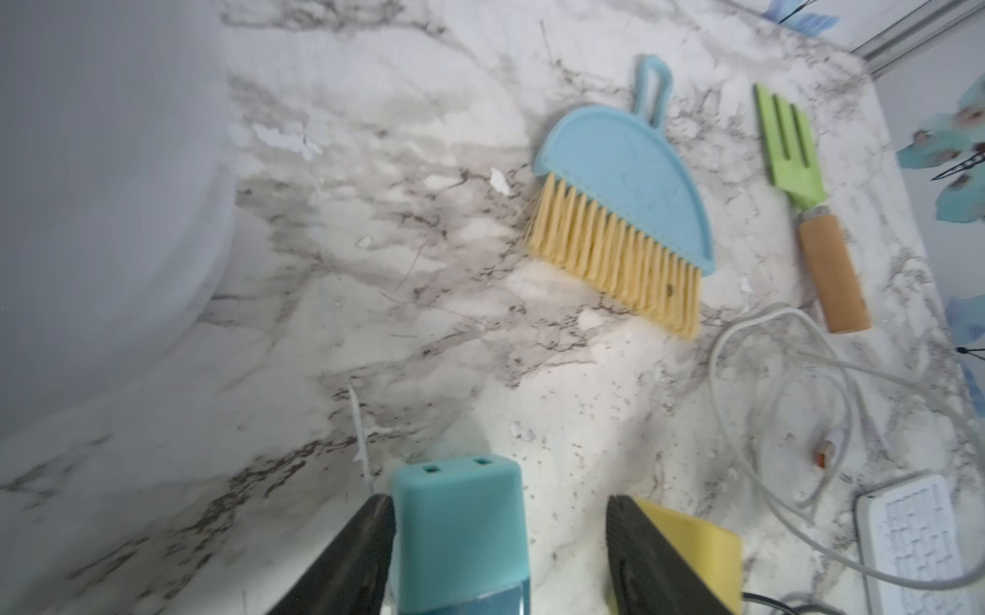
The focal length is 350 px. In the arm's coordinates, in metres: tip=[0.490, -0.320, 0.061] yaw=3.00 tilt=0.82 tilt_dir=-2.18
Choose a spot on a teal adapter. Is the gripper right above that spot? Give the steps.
Teal adapter: at (458, 528)
Spot straight below the gripper: (487, 501)
Gap right in the image ≈ -0.008 m
Gap up in the image ≈ -0.005 m
Image right, in the arm's axes = (cos(yaw), sin(yaw)) = (cos(3.00), sin(3.00)) = (-0.990, 0.141)
Image up, in the arm's axes = (-sin(yaw), cos(yaw)) = (-0.141, -0.990)
Move = gap right × image right + gap up × image up = -0.008 × (-0.990, 0.141) + (-0.005) × (-0.141, -0.990) = (0.009, 0.004) m
New position = tip + move = (0.490, -0.320) + (0.009, 0.004) = (0.499, -0.316) m
Distance to move = √(0.009² + 0.004²) = 0.010 m
Lined up (within 0.02 m)? 0.010 < 0.02, so yes
